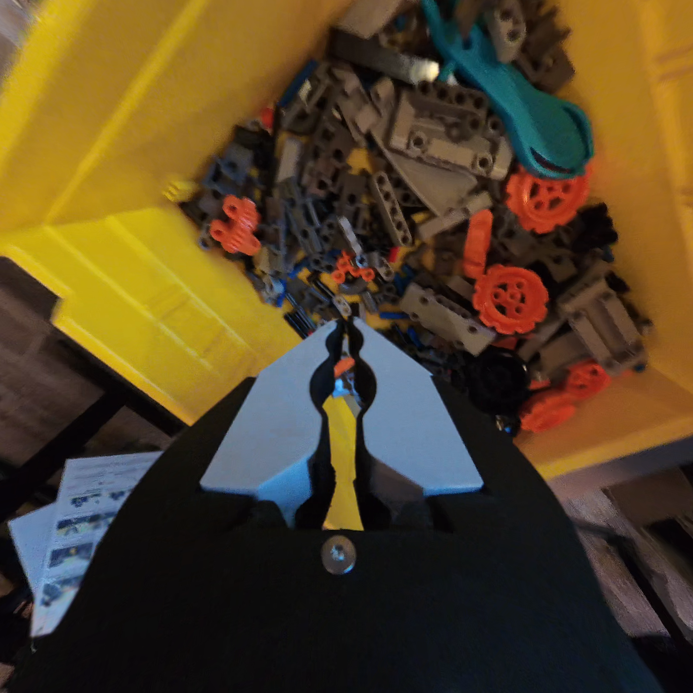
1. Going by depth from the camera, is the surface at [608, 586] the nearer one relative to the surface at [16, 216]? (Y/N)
N.
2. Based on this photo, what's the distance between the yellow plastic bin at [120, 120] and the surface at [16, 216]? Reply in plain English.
Measured point to point, the yellow plastic bin at [120, 120] and the surface at [16, 216] are 4.7 cm apart.
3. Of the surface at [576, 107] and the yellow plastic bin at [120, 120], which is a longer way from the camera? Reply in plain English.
Of the surface at [576, 107] and the yellow plastic bin at [120, 120], the one with the larger depth is the surface at [576, 107].
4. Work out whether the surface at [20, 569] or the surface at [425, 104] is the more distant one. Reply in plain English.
For the surface at [20, 569] versus the surface at [425, 104], the deeper object is the surface at [20, 569].
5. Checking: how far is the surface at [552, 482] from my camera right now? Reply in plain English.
Relative to the camera, the surface at [552, 482] sits at a depth of 28.0 cm.
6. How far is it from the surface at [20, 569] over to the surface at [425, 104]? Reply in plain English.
The distance separating the surface at [20, 569] and the surface at [425, 104] is roughly 179.3 cm.
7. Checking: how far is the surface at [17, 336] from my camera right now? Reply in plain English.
Looking through the camera, the surface at [17, 336] is about 112.6 cm away.
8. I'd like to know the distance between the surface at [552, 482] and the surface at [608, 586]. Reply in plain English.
The distance separating the surface at [552, 482] and the surface at [608, 586] is roughly 240.1 cm.
